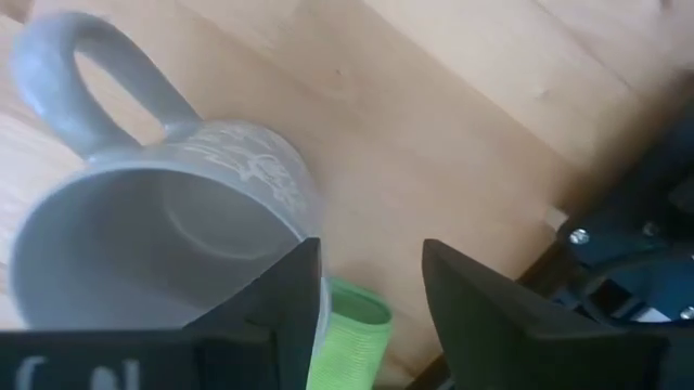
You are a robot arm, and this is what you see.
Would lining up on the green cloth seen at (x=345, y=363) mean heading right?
no
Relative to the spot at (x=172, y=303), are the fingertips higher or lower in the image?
higher
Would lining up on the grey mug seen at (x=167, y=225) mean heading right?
no
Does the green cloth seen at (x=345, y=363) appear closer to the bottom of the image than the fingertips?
yes
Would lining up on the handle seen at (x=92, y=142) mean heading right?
no
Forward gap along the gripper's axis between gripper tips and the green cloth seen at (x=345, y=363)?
6.9 centimetres
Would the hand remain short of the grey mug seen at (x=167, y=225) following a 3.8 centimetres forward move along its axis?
yes
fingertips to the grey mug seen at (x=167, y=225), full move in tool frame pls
10.1 centimetres left, 2.0 centimetres down and 6.3 centimetres forward
